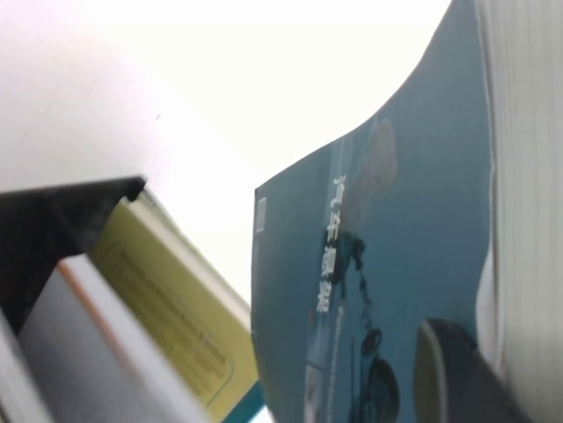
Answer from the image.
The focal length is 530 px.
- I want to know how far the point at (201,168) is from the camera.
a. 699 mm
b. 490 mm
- b.
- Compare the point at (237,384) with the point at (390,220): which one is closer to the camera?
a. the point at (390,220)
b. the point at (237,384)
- a.
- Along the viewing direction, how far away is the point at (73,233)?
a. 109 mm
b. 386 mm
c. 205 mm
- b.
